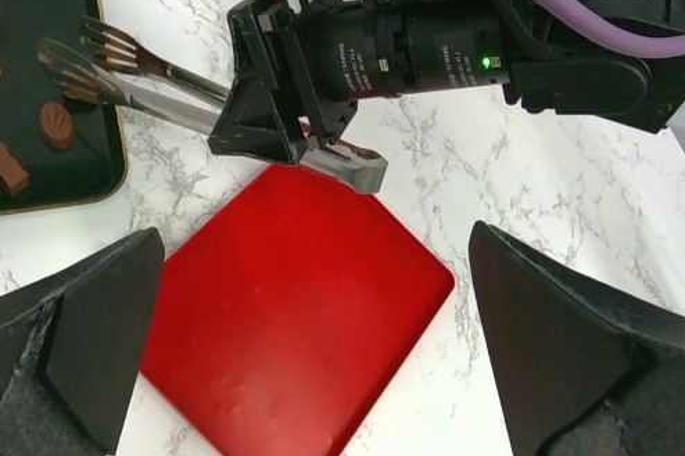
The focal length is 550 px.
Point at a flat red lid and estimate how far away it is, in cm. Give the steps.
Location: (297, 323)
Endpoints: (193, 425), (395, 217)
Size in the image = √((395 − 193)² + (425 − 217)²) = 290 px
Actual size ≈ 24.7 cm
Depth = focal length × actual size / size in the image = 550 × 24.7 / 290 = 46.8 cm
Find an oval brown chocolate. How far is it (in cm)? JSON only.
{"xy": [58, 125], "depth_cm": 41.7}
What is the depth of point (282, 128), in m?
0.326
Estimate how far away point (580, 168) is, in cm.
64.4
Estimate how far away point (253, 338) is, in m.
0.426
